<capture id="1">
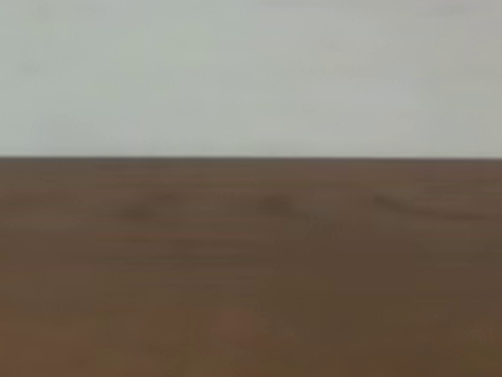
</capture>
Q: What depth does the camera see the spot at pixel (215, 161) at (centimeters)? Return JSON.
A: {"estimate_cm": 60.9}
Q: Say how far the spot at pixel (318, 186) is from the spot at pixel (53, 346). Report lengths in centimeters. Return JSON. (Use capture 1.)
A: {"estimate_cm": 25.3}
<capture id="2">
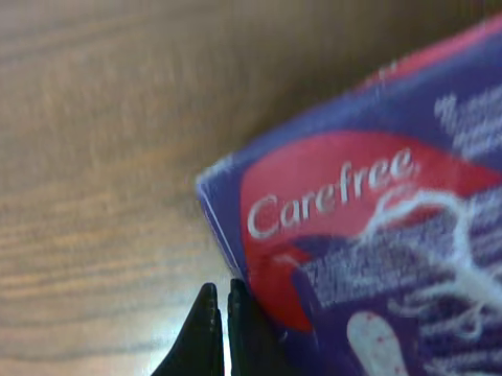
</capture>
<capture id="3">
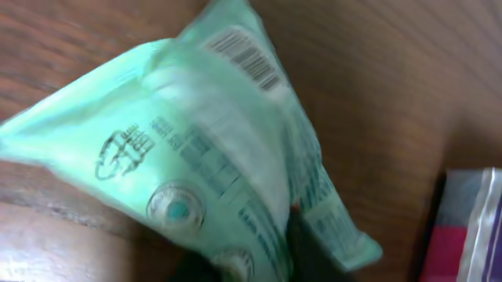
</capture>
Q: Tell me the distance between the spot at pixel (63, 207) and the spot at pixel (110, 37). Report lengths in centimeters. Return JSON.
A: {"estimate_cm": 6.3}
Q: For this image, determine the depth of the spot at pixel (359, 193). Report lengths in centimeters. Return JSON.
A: {"estimate_cm": 13.4}
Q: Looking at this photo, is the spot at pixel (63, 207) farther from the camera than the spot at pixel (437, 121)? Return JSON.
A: {"estimate": false}
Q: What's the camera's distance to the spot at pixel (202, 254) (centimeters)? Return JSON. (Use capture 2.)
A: {"estimate_cm": 14.4}
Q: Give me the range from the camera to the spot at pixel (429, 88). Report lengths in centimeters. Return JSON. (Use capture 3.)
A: {"estimate_cm": 16.0}
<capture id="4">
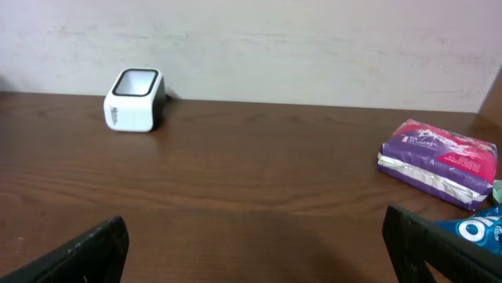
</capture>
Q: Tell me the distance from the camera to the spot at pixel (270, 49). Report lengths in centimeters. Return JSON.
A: {"estimate_cm": 53.3}
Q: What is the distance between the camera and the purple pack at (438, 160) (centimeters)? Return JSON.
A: {"estimate_cm": 33.9}
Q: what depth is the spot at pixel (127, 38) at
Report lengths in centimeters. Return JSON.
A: {"estimate_cm": 52.9}
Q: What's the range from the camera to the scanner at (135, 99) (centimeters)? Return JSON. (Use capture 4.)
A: {"estimate_cm": 44.1}
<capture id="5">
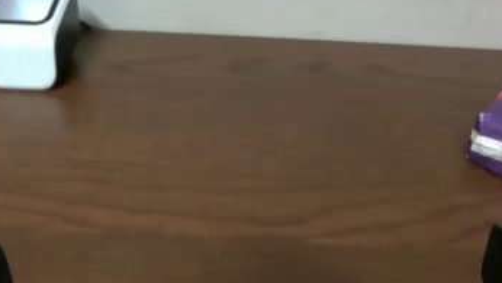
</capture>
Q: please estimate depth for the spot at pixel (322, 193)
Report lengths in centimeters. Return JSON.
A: {"estimate_cm": 37.0}
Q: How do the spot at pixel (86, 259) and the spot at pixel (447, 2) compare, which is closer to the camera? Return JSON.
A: {"estimate": "spot at pixel (86, 259)"}
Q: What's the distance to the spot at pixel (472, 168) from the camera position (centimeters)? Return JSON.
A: {"estimate_cm": 40.9}
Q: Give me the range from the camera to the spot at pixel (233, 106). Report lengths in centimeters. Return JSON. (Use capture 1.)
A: {"estimate_cm": 58.8}
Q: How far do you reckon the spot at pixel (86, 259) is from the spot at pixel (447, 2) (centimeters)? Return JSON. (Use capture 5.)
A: {"estimate_cm": 50.0}
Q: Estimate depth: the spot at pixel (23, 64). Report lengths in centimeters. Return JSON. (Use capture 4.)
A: {"estimate_cm": 57.3}
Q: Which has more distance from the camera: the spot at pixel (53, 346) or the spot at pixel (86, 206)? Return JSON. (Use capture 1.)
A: {"estimate": "spot at pixel (86, 206)"}
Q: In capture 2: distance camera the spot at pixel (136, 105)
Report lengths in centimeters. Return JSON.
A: {"estimate_cm": 15.0}
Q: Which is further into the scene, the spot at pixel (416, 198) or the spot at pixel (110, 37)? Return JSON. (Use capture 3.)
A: {"estimate": "spot at pixel (416, 198)"}
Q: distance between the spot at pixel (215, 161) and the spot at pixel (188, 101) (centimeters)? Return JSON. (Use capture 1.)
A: {"estimate_cm": 5.2}
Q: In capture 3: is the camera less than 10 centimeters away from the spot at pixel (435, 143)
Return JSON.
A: {"estimate": false}
